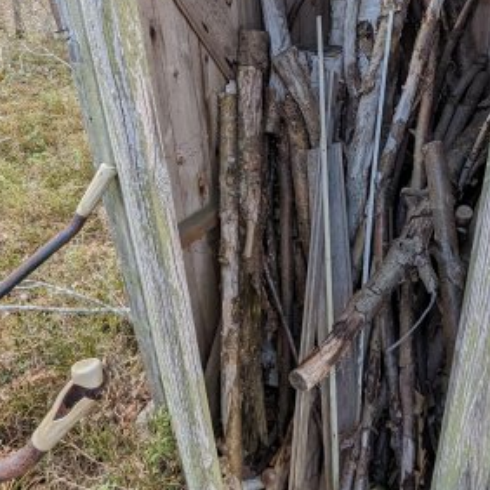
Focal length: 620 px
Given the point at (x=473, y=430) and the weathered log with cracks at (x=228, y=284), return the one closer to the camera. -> point at (x=473, y=430)
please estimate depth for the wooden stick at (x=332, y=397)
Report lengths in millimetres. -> 1038
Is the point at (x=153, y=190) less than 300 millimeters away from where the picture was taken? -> no
